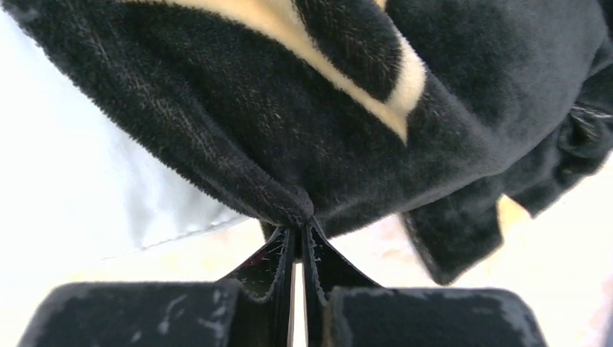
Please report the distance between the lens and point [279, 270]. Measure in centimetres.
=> 8.4
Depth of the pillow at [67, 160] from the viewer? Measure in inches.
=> 7.4
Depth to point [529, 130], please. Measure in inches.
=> 6.5
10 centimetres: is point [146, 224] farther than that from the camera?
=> Yes
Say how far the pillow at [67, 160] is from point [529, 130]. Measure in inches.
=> 10.1
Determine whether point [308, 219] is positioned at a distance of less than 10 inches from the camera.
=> Yes
